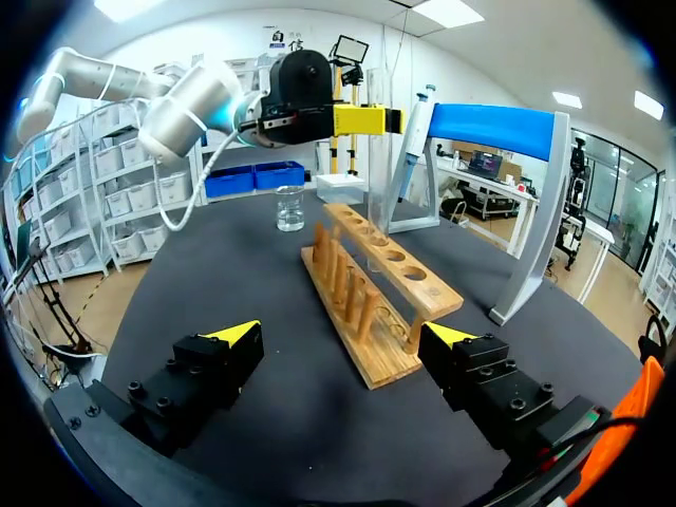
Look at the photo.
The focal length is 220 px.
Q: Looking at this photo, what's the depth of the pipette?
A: 33.0 cm
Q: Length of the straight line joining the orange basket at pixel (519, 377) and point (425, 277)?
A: not visible
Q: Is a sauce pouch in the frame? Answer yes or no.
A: no
